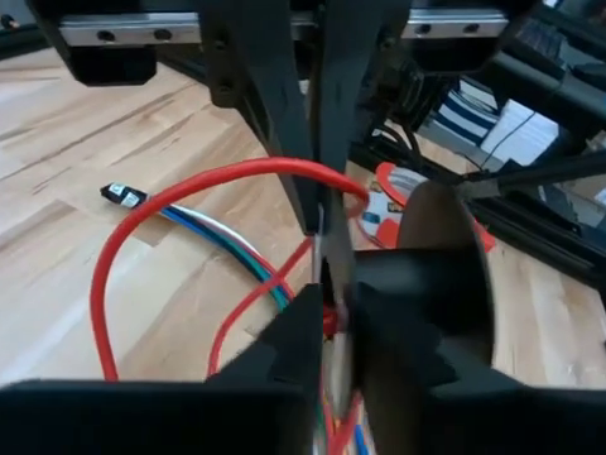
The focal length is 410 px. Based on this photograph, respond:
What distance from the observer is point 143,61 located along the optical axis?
17.2 cm

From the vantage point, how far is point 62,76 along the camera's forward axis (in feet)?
1.440

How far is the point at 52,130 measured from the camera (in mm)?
373

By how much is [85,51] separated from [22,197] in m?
0.209

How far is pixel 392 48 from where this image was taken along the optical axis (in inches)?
5.97

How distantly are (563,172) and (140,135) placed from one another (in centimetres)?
45.7

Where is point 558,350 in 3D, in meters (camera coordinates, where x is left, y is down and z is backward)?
(-0.252, 0.122, -0.410)

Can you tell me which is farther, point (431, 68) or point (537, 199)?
point (537, 199)

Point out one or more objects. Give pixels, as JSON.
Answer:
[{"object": "red cord", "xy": [326, 324]}]

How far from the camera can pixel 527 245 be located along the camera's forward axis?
52.3 centimetres

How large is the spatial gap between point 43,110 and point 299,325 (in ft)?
1.384

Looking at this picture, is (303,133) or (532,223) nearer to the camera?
(303,133)

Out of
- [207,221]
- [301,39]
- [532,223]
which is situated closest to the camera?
[301,39]

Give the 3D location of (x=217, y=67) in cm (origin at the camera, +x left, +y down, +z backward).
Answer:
(3.2, -5.9, -15.1)

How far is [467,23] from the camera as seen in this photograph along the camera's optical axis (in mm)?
167

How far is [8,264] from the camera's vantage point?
264 mm

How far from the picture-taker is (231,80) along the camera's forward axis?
0.156 metres

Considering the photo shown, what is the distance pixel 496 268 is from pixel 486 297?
0.413 meters
